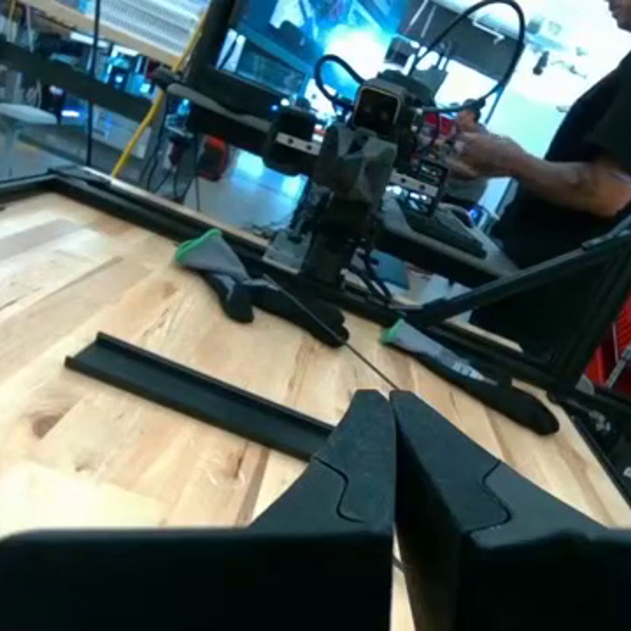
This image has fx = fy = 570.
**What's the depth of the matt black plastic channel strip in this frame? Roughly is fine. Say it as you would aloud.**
four hundred twenty-one millimetres

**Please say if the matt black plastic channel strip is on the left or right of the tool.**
left

